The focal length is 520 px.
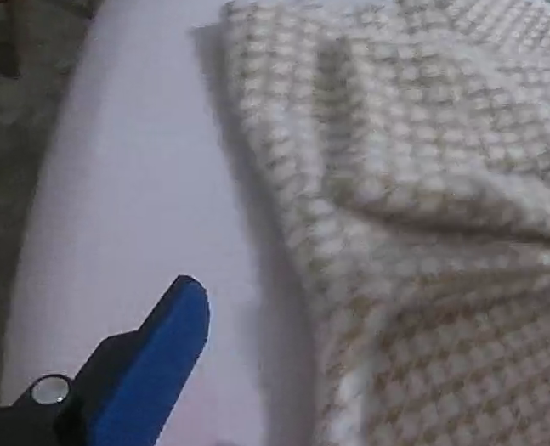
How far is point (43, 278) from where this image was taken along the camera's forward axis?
7.58 inches

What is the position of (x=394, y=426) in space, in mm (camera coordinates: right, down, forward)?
(37, 71, 167)

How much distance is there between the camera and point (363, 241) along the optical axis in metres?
0.193

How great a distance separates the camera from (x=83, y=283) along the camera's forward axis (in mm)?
189

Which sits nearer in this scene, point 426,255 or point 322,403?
point 322,403

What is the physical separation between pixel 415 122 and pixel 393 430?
135 millimetres

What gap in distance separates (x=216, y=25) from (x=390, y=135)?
128 millimetres

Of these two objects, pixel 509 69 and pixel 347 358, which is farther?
pixel 509 69

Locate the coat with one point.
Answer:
(479, 170)

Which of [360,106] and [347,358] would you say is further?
[360,106]

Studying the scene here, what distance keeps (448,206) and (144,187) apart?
4.89 inches

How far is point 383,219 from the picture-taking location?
19.7 cm

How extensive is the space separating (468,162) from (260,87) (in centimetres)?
10.1

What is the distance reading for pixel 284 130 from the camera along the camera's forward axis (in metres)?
0.225

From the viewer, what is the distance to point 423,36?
0.973ft

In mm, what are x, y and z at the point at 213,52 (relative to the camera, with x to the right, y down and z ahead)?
(-35, -89, 269)

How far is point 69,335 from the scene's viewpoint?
178 mm

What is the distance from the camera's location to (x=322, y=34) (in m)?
0.271

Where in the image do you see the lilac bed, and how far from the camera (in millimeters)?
(189, 15), 283 millimeters
